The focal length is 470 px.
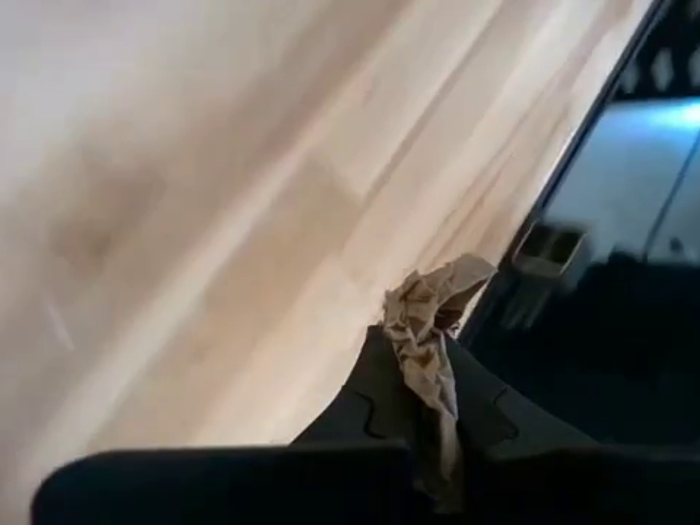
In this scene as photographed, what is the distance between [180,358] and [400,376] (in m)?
0.181

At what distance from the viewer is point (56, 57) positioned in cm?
18.0

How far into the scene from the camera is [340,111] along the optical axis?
25.9cm

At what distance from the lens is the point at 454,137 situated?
0.316 metres

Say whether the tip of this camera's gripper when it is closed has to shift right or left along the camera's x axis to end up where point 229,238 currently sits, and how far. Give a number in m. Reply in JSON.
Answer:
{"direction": "left", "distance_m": 0.074}

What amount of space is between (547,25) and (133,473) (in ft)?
1.351

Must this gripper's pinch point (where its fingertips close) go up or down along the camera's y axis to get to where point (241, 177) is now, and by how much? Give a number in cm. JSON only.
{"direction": "up", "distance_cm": 6.2}

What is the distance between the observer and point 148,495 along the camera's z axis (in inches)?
1.40

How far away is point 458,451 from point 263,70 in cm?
20.9

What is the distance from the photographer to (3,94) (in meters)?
0.174

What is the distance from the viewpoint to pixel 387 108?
27.8 cm

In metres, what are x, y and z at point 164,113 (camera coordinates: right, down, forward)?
(-0.080, -0.064, 0.206)

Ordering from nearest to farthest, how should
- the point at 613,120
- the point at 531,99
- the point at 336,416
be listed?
the point at 336,416, the point at 531,99, the point at 613,120

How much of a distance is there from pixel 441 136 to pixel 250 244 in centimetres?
14.9

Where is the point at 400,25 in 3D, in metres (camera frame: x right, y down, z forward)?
(0.029, -0.137, 0.273)

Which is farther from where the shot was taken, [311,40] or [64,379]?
[311,40]

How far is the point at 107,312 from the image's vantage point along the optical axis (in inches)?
8.21

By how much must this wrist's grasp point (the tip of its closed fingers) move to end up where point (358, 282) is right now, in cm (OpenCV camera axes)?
(-1.0, -0.8, 18.1)

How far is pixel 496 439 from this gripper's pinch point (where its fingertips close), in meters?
0.051

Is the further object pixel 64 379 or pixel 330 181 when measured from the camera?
pixel 330 181

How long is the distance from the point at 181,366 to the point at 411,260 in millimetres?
156

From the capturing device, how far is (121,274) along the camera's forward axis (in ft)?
0.685

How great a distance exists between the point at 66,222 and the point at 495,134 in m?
0.276

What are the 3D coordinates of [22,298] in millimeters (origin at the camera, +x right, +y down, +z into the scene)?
(-128, 14, 189)

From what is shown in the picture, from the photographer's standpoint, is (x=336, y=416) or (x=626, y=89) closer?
(x=336, y=416)

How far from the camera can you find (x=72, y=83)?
18.5cm

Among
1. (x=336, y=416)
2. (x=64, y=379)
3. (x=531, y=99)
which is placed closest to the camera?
(x=336, y=416)
